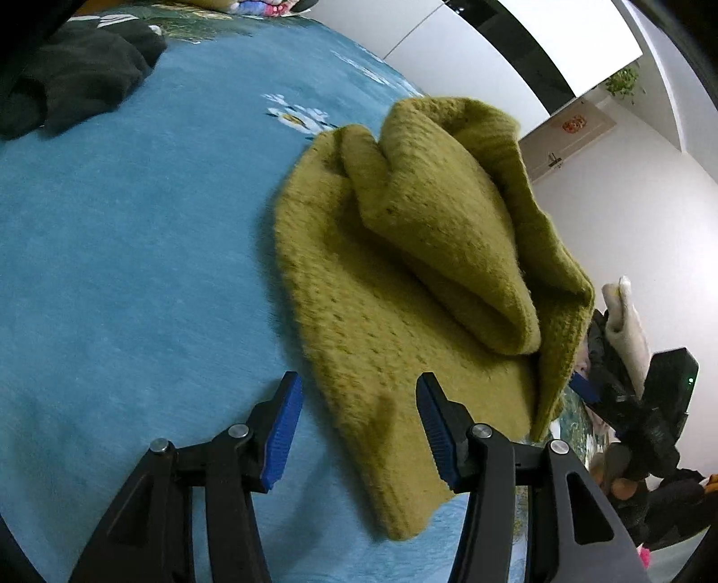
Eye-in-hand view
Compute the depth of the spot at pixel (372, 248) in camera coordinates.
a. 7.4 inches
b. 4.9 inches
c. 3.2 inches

a. 7.4 inches

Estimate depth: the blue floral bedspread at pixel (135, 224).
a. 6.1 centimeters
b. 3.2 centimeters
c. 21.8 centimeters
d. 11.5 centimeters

d. 11.5 centimeters

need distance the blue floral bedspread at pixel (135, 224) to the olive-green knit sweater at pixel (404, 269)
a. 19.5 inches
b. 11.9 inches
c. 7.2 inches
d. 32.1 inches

c. 7.2 inches

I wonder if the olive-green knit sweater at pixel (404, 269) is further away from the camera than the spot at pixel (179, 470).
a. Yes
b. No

a. Yes

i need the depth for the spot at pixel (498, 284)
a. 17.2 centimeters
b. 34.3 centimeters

a. 17.2 centimeters

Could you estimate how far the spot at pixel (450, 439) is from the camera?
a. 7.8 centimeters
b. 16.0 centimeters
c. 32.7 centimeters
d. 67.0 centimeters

a. 7.8 centimeters

